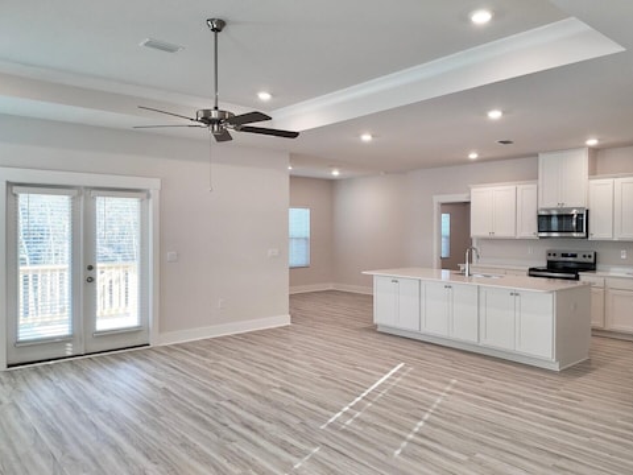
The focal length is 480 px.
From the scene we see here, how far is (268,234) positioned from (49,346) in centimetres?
312

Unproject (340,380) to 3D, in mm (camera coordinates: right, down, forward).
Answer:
(247, 1412, 4684)

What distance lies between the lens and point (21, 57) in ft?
14.6

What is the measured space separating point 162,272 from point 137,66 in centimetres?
275

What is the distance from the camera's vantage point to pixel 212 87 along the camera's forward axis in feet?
17.0

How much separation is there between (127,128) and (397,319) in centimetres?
419

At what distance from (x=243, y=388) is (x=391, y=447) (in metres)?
1.78

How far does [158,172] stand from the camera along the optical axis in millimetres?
6353

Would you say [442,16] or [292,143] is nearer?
[442,16]

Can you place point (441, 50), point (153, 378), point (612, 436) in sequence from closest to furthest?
point (612, 436) → point (441, 50) → point (153, 378)

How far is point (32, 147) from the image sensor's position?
551cm

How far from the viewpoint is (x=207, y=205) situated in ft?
22.2

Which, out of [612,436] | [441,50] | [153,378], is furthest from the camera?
[153,378]

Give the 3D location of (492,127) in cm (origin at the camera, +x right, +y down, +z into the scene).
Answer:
(208, -130, 546)

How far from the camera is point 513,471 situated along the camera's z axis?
9.26ft

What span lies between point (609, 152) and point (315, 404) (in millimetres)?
5742

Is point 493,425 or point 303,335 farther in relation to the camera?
point 303,335

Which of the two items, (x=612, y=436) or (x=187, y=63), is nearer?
(x=612, y=436)

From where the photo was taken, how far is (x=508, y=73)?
372 cm

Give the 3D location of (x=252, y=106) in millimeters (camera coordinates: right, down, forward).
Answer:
(-767, -1598, 5874)

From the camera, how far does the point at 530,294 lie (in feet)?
16.1

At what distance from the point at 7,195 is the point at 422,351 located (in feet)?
16.2

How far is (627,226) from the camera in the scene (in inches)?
245
